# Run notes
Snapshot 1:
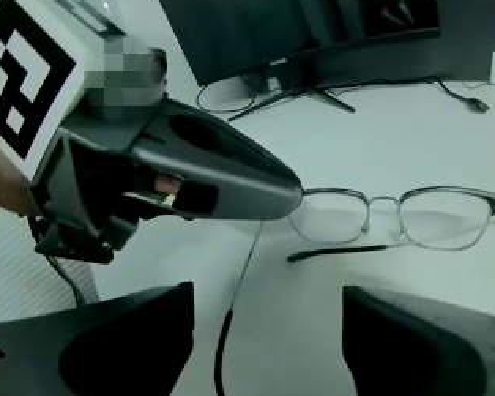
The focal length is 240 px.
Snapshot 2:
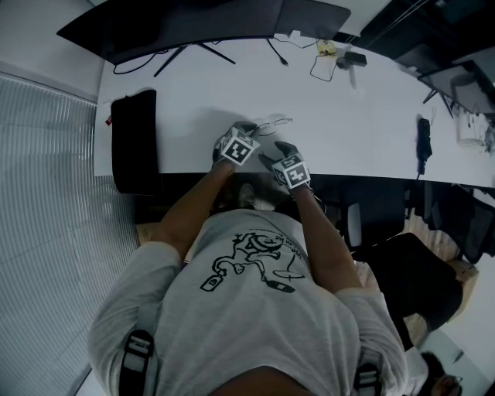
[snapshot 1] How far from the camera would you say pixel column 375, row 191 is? Approximately 0.21 meters.
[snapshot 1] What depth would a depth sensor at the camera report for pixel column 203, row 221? Approximately 0.27 meters.
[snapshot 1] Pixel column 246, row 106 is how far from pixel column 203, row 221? Approximately 0.49 meters.
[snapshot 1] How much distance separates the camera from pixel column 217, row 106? Approximately 0.81 meters.
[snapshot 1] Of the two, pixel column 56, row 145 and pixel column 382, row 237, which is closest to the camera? Pixel column 56, row 145.
